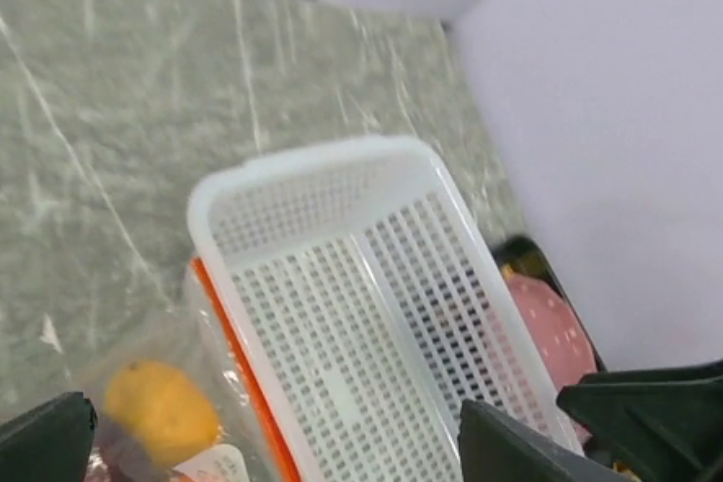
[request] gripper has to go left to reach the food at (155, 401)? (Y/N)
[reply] Y.
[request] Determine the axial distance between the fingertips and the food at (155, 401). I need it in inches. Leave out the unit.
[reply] 4.9
